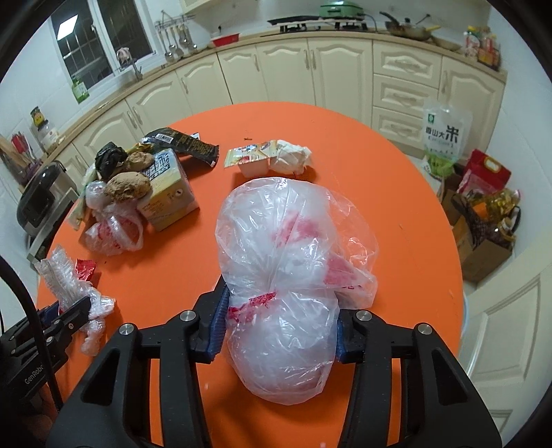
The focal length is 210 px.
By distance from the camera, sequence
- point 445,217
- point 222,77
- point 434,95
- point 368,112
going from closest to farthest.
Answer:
1. point 445,217
2. point 434,95
3. point 368,112
4. point 222,77

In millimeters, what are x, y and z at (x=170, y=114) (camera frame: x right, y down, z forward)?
(-688, -719, 1176)

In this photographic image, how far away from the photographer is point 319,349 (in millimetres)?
69

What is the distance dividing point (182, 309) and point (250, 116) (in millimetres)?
274

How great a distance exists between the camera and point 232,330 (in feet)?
0.27

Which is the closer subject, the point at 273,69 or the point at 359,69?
the point at 359,69

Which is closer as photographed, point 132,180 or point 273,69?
point 132,180

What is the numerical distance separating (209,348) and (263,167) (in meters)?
0.15

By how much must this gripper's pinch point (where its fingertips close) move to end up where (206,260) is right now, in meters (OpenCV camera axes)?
(-0.050, -0.009, 0.019)

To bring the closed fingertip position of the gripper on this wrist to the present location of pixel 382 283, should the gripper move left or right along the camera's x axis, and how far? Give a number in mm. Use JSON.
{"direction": "right", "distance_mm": 66}

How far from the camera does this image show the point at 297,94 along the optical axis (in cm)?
125.2

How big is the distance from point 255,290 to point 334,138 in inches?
7.68

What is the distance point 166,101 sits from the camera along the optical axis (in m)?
1.10

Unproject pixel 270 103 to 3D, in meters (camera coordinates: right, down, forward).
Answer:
(-0.004, -0.196, 0.312)

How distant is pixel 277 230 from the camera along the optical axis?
9.3 centimetres

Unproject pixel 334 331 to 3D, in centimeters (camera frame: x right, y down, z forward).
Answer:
(2.4, 4.3, 7.3)

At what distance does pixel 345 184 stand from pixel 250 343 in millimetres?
143

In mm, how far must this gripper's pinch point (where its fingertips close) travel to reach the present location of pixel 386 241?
79

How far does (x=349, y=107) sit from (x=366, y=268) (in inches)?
52.83

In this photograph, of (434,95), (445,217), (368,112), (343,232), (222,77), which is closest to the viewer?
(343,232)

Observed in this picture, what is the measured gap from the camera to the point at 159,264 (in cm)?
15.2

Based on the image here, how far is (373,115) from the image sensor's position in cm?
108.2

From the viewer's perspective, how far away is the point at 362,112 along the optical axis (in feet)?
3.64

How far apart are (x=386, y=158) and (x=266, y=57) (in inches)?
55.00

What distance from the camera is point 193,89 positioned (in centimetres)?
122.6

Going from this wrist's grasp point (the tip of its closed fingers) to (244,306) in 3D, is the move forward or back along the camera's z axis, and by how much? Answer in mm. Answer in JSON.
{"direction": "back", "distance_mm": 46}

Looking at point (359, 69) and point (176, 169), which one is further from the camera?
point (359, 69)
